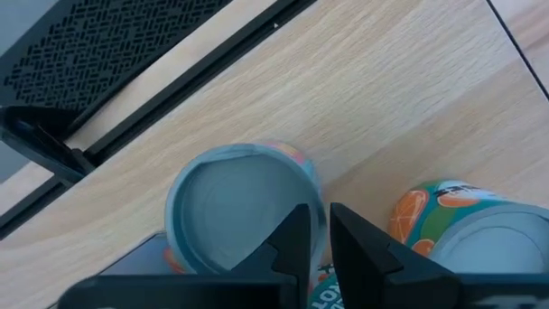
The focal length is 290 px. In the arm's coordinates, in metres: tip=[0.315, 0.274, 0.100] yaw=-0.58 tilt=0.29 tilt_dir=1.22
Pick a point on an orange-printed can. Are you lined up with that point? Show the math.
Orange-printed can: pixel (482, 229)
Where the gripper would land: (316, 191)
Error right in the picture ≈ 0.064 m
Error up in the picture ≈ -0.006 m
Picture right, in the arm's axes = (cos(yaw), sin(yaw)) = (cos(-0.58), sin(-0.58)) = (0.836, -0.548)
Picture up, in the arm's axes = (-sin(yaw), cos(yaw)) = (0.548, 0.836)
Move = error right × picture right + error up × picture up = 0.064 × (0.836, -0.548) + (-0.006) × (0.548, 0.836) = (0.050, -0.040) m
Target = tip + move = (0.315, 0.274) + (0.050, -0.040) = (0.365, 0.234) m
Distance to move = √(0.050² + (-0.040)²) = 0.064 m
Lined up (within 0.02 m)? 0.064 ≥ 0.02, so no
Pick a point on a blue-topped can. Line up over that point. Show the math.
Blue-topped can: pixel (240, 212)
Where the gripper would land: (316, 191)
Error right in the picture ≈ -0.029 m
Error up in the picture ≈ 0.001 m
Picture right, in the arm's axes = (cos(yaw), sin(yaw)) = (cos(-0.58), sin(-0.58)) = (0.836, -0.548)
Picture up, in the arm's axes = (-sin(yaw), cos(yaw)) = (0.548, 0.836)
Move = error right × picture right + error up × picture up = -0.029 × (0.836, -0.548) + 0.001 × (0.548, 0.836) = (-0.024, 0.017) m
Target = tip + move = (0.315, 0.274) + (-0.024, 0.017) = (0.291, 0.291) m
Distance to move = √((-0.024)² + 0.017²) = 0.029 m
Lined up already (within 0.02 m)? 0.029 ≥ 0.02, so no
